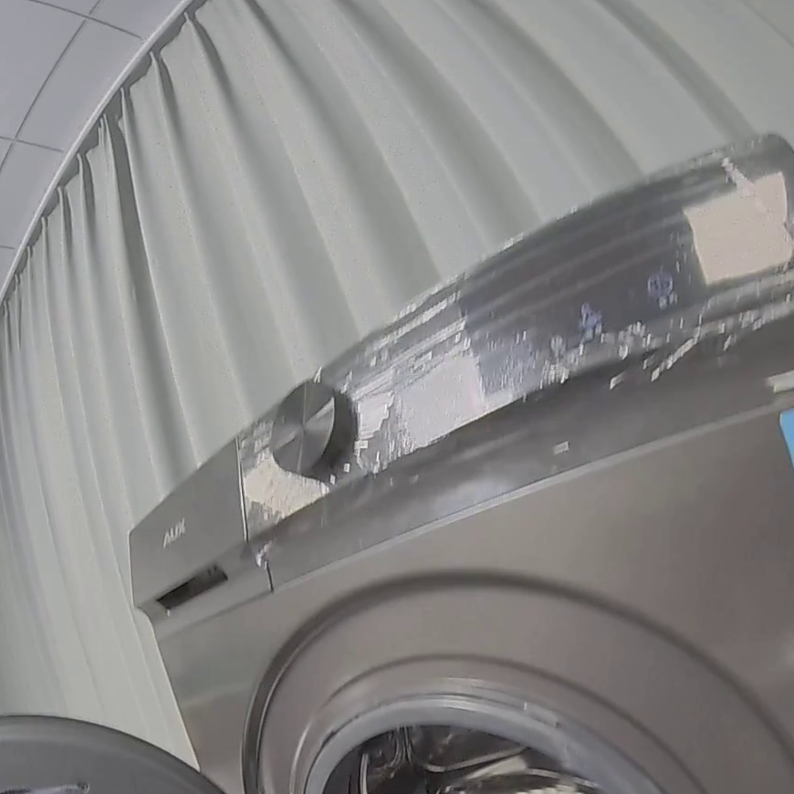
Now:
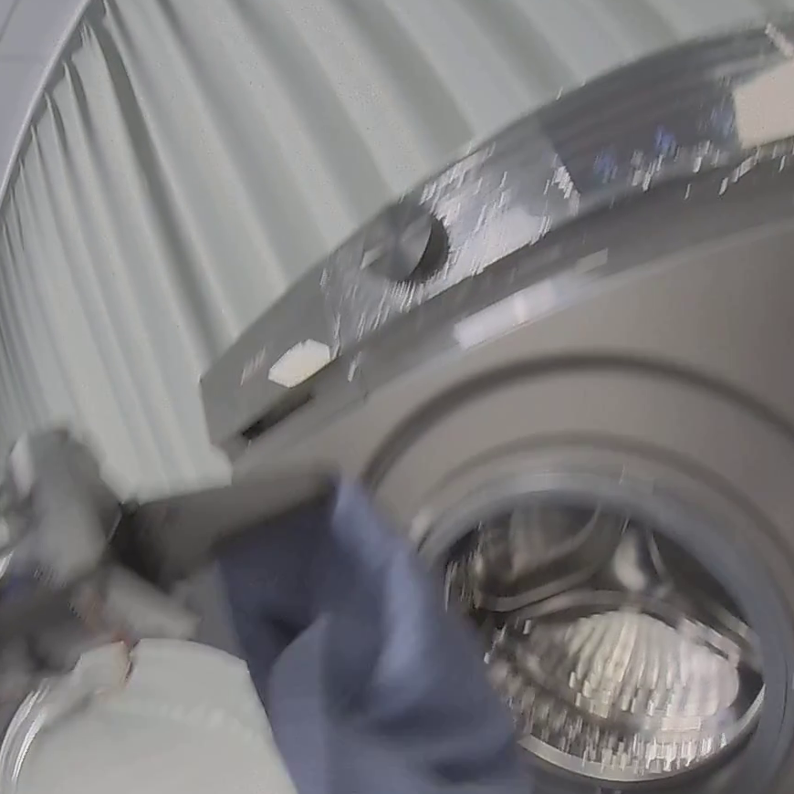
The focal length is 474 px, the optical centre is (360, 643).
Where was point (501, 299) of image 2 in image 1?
[403, 502]
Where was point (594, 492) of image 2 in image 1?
[498, 716]
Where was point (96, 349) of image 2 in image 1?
[73, 455]
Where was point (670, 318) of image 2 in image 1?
[581, 539]
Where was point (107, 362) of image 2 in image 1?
[81, 470]
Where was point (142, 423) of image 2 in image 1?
[107, 535]
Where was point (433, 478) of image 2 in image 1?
[335, 678]
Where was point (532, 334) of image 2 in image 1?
[431, 546]
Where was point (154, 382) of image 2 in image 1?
[122, 497]
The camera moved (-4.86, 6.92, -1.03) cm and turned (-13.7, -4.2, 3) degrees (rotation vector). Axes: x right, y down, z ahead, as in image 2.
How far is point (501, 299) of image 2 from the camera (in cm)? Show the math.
Match in image 1: (403, 502)
Lens distortion: too large to triangulate
Estimated depth ≈ 23.6 cm
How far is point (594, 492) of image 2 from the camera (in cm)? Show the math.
Match in image 1: (498, 716)
Lens distortion: too large to triangulate
Estimated depth ≈ 26.5 cm
